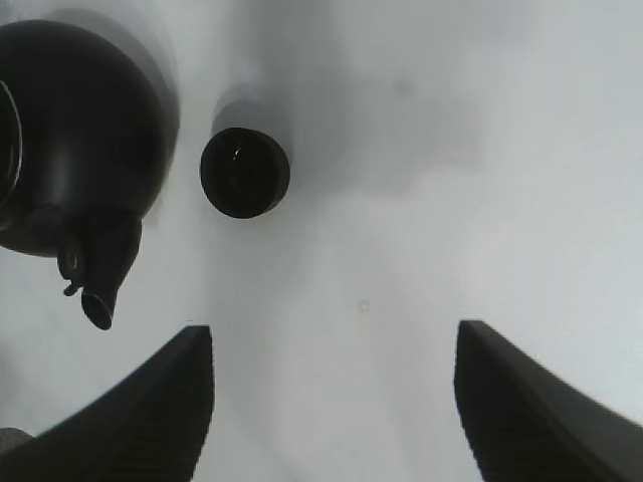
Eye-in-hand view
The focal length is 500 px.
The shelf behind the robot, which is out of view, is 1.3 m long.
How far from the camera would you say the spot at pixel 32,152 is?
around 22.6 centimeters
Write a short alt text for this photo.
A small black cup and a dark, rounded teapot-like vessel sit on a pale surface, seen from above a gripper.
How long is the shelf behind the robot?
1.3 m
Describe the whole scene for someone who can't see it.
The camera looks down on a pale, mostly empty surface with soft shadows across it. A dark, rounded vessel with a spout is partly in view at the left, and a small black cup stands beside it. Two dark gripper fingers reach in from the bottom, and part of another dark object shows at the lower left corner.
Depth-wise, the spot at pixel 353,384 or the spout at 101,286: which comes first?
the spout at 101,286
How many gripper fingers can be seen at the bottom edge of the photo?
Two fingers
